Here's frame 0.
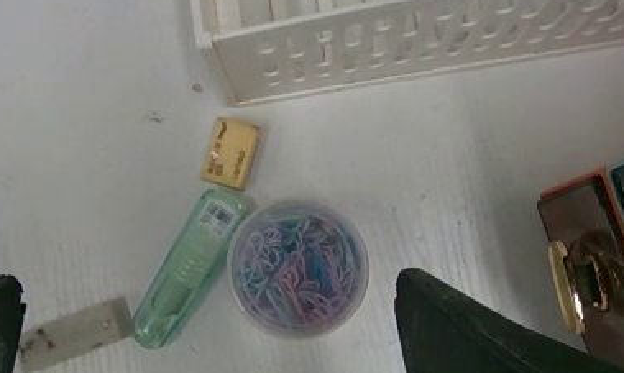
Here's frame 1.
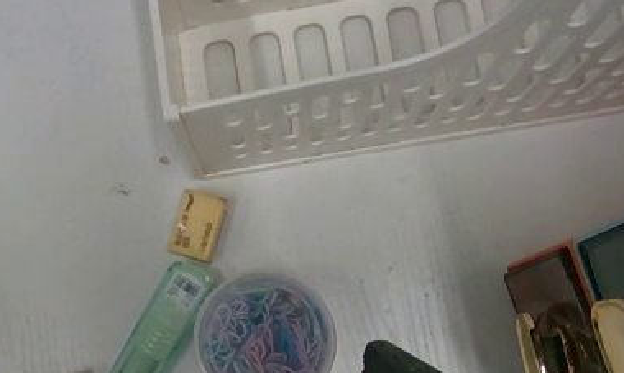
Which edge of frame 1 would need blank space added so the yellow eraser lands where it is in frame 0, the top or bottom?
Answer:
Bottom.
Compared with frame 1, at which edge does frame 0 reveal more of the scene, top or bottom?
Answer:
Bottom.
